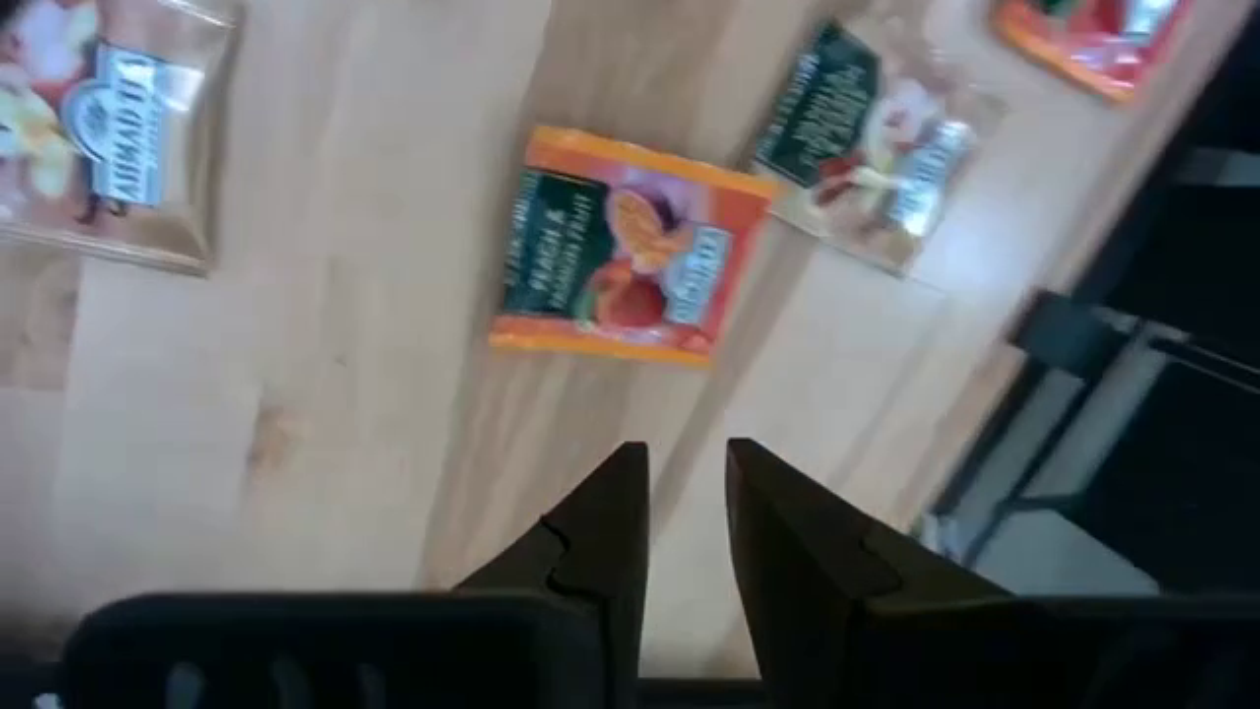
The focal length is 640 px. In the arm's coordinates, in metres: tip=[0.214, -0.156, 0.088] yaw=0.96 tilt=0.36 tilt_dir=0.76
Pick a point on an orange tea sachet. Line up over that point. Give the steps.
Orange tea sachet: at (625, 249)
Spot straight below the gripper: (555, 301)
Gap right in the image ≈ 0.022 m
Gap up in the image ≈ 0.014 m
Image right, in the arm's axes = (cos(yaw), sin(yaw)) = (cos(0.96), sin(0.96)) = (0.574, 0.819)
Image up, in the arm's axes = (-sin(yaw), cos(yaw)) = (-0.819, 0.574)
Move = gap right × image right + gap up × image up = 0.022 × (0.574, 0.819) + 0.014 × (-0.819, 0.574) = (0.001, 0.026) m
New position = tip + move = (0.214, -0.156) + (0.001, 0.026) = (0.215, -0.130) m
Length of the move = √(0.001² + 0.026²) = 0.026 m
Lined up to begin with (within 0.02 m)? 0.026 ≥ 0.02, so no
